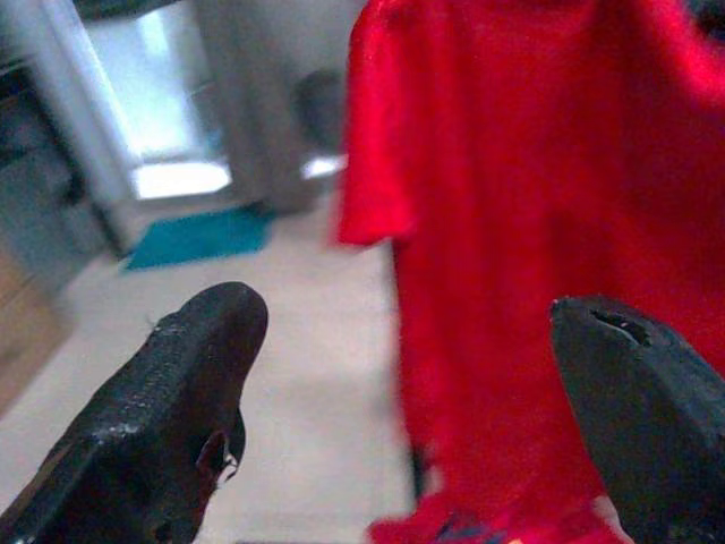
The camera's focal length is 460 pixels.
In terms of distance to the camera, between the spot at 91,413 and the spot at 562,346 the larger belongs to the spot at 562,346.
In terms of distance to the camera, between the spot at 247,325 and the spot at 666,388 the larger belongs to the spot at 247,325.
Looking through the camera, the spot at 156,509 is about 63mm away.
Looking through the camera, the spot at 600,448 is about 81mm away.
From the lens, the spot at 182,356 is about 69mm away.
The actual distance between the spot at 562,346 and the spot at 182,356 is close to 74mm.
